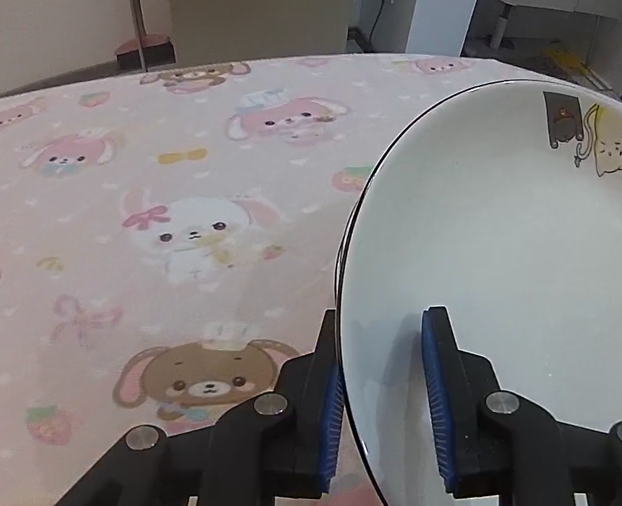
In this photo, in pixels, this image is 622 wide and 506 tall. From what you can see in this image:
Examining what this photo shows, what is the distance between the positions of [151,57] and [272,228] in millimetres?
1343

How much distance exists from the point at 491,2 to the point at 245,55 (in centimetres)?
127.4

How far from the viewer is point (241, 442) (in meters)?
0.072

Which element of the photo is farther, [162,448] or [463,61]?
[463,61]

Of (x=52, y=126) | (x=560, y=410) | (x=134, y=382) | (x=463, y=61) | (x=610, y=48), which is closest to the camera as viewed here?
(x=560, y=410)

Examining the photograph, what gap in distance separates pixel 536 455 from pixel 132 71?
5.357ft

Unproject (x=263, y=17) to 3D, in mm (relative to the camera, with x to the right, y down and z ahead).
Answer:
(-153, -638, 1059)

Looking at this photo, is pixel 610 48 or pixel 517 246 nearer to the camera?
pixel 517 246

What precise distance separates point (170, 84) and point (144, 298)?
20.3 centimetres

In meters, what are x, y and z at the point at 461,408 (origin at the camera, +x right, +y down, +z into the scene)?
(0.029, 0.032, 0.080)

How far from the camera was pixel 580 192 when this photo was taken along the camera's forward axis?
0.162m

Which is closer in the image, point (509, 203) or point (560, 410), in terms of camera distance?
point (560, 410)

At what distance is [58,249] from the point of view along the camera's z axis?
0.791 feet

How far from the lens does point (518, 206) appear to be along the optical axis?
15.6cm

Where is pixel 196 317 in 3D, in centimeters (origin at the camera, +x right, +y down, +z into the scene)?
(-6.1, 3.4, 22.1)

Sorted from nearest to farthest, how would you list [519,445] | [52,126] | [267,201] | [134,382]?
[519,445]
[134,382]
[267,201]
[52,126]

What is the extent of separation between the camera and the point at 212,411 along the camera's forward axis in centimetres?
19.4

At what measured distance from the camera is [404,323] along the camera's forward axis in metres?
0.124

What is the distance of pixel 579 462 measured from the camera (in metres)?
0.062

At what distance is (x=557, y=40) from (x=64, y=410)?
2575mm

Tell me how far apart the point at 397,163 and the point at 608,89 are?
226.3 cm

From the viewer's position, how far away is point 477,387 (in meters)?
0.085

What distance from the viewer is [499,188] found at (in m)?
0.155
